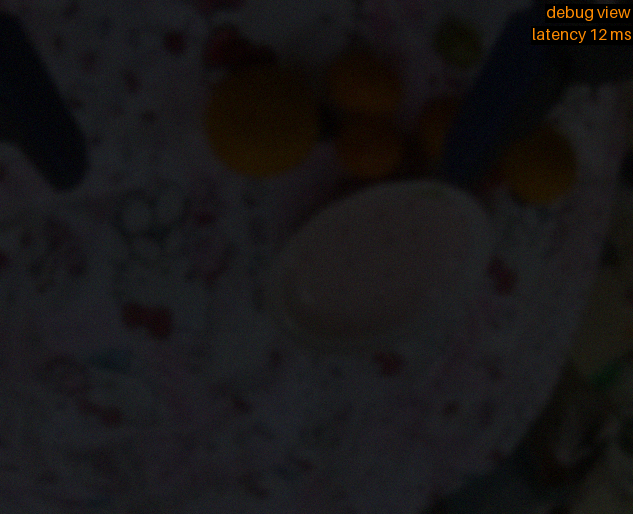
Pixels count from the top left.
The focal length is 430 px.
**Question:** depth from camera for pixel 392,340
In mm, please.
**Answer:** 414 mm.

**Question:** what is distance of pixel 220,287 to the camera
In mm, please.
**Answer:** 325 mm.

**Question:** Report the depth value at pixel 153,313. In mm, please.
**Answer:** 321 mm.

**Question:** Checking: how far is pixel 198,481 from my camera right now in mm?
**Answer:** 519 mm.

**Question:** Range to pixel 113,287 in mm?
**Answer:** 291 mm.

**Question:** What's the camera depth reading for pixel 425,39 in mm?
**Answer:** 239 mm.

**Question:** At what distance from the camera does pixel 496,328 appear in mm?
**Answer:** 441 mm.

